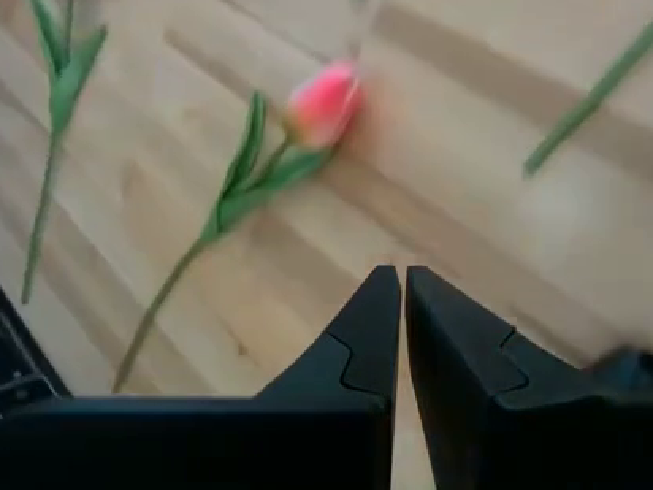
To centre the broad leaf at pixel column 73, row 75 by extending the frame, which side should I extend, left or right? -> left
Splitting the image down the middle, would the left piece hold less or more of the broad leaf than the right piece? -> more
